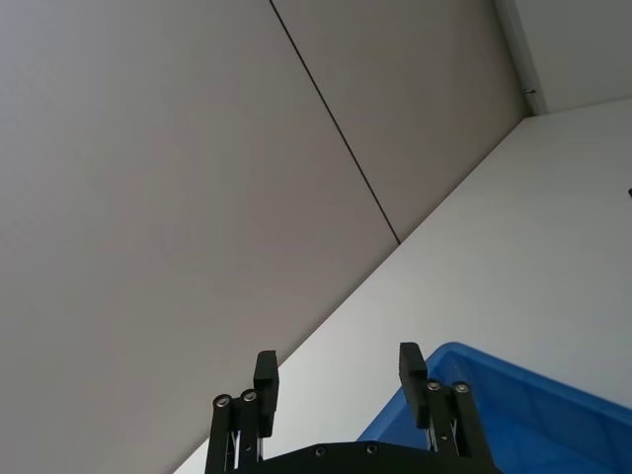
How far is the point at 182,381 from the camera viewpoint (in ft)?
1.522

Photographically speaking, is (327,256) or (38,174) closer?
(38,174)

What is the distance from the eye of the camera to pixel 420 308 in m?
0.486

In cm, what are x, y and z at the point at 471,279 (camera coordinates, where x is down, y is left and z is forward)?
(6.1, -19.1, 48.3)

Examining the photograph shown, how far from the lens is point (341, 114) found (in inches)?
22.38

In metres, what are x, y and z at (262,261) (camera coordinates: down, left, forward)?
(0.040, 0.073, 0.514)

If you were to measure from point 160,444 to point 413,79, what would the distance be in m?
0.633

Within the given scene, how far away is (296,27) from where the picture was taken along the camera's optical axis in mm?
523

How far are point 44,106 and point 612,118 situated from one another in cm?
79.2

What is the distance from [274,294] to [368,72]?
0.360 m

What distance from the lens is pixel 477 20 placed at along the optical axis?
710 mm

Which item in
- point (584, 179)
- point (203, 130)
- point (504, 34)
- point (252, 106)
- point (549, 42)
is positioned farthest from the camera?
point (504, 34)

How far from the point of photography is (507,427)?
0.307 metres

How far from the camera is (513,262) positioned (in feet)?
1.541

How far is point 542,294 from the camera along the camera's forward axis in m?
0.406

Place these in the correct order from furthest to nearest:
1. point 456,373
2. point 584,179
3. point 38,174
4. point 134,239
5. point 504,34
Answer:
point 504,34 → point 584,179 → point 134,239 → point 38,174 → point 456,373

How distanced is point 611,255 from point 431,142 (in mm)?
338

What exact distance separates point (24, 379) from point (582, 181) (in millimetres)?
704

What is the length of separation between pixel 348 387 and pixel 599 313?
260mm

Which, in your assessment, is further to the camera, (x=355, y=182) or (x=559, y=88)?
(x=559, y=88)

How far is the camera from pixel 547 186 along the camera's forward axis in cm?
56.2

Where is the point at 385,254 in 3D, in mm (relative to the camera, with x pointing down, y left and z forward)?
(37, -110, 630)

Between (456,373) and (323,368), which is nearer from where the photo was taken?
(456,373)
